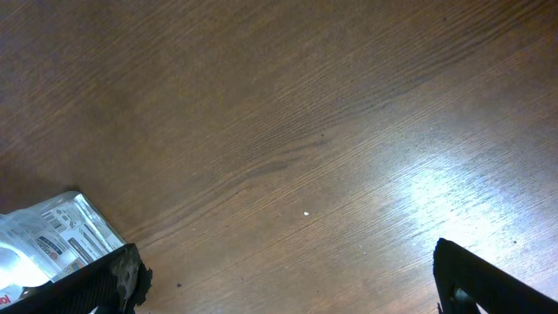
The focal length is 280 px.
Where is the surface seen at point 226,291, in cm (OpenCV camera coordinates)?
(-6.2, 16.7, 34.7)

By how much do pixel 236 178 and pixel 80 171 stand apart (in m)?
0.18

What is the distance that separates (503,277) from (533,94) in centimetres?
32.0

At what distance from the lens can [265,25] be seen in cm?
27.7

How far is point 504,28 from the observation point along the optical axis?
27.3 centimetres

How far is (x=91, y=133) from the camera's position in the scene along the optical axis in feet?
1.00

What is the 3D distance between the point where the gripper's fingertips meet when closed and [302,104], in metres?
0.22

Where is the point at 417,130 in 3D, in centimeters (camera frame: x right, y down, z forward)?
(14.9, -2.7, 29.8)

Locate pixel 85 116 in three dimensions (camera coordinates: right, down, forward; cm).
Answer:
(-20.4, -4.2, 30.0)

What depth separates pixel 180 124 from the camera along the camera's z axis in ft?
0.98

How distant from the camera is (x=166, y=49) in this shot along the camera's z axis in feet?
0.93

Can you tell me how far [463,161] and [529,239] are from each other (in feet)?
0.42

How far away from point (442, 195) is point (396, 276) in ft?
0.36

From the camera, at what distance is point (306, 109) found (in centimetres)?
29.5

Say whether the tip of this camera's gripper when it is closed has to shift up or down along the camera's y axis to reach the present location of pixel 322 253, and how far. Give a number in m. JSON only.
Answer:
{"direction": "down", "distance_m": 0.080}

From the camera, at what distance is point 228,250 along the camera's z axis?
334 mm

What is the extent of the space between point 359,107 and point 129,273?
0.855 feet

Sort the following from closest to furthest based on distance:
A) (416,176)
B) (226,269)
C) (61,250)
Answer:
(61,250) → (416,176) → (226,269)

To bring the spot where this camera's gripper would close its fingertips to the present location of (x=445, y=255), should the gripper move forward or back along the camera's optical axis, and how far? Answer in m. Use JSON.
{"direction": "back", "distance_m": 0.017}

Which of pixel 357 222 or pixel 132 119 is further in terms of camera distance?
pixel 357 222

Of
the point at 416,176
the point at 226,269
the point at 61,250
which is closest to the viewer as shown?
the point at 61,250

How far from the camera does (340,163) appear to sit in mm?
307

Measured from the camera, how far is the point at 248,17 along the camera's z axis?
0.28m

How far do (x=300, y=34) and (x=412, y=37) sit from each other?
0.11 metres

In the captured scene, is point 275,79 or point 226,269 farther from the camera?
point 226,269

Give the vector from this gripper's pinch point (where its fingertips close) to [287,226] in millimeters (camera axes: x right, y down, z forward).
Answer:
(13, 46, 231)

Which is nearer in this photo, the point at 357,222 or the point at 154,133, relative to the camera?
the point at 154,133
